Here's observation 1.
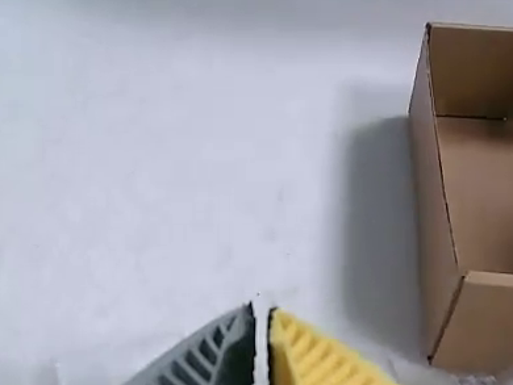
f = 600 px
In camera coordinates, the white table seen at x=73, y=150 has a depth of 342 mm.
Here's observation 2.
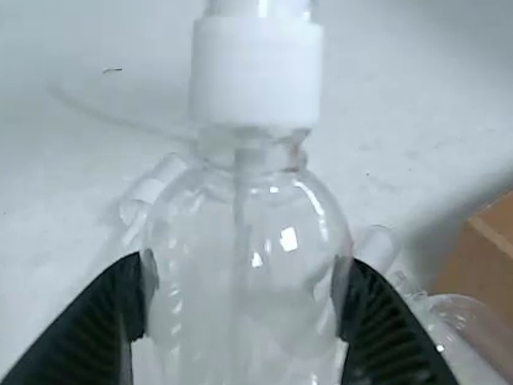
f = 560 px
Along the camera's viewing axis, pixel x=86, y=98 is 356 mm out.
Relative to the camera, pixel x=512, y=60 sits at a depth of 427 mm.
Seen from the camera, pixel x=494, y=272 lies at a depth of 201 mm.
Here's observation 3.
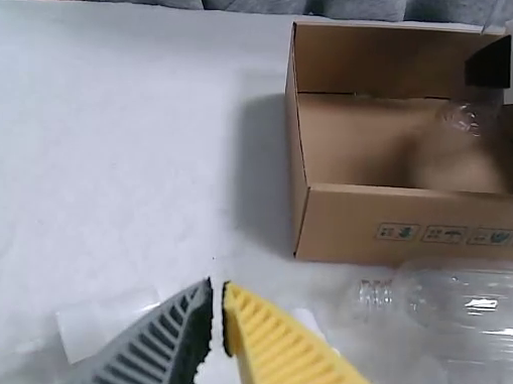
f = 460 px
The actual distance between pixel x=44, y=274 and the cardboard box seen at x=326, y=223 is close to 175 mm.
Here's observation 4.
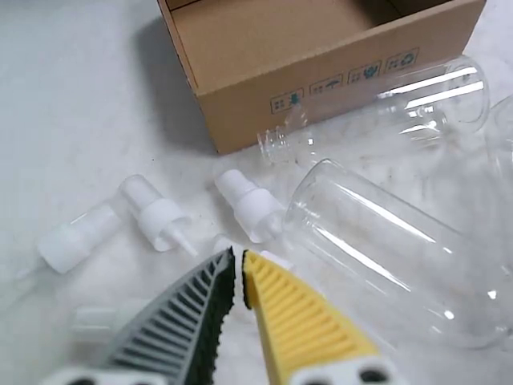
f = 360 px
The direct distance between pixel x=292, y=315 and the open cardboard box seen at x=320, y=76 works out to 107 mm.
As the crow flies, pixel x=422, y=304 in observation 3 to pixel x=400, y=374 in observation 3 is 44 mm.
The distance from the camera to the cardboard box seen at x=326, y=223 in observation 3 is 261 mm.
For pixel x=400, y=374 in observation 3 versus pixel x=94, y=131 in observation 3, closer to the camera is pixel x=400, y=374 in observation 3.
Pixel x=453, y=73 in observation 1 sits 328 mm from the camera.
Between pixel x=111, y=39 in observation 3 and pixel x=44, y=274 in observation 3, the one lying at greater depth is pixel x=111, y=39 in observation 3.
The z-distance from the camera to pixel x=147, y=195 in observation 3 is 325 mm.
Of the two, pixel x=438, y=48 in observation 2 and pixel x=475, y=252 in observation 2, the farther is pixel x=438, y=48 in observation 2.
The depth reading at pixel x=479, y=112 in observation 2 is 373 mm.
